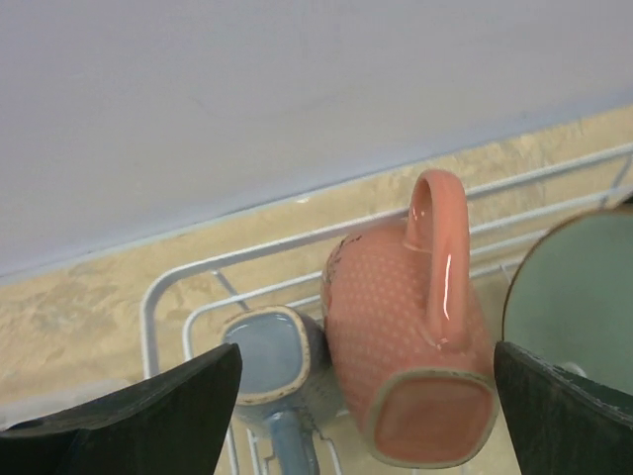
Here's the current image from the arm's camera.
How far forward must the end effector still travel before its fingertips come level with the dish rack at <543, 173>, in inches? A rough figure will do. Roughly 8 inches ahead of the tips.
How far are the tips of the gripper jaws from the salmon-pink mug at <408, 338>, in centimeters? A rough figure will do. It's 2 centimeters.
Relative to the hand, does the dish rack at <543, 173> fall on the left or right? For the dish rack at <543, 173>, it's right.
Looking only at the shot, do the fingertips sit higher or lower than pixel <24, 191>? In the shot, the fingertips appear lower than pixel <24, 191>.
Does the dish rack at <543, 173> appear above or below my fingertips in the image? In the image, the dish rack at <543, 173> is above the fingertips.
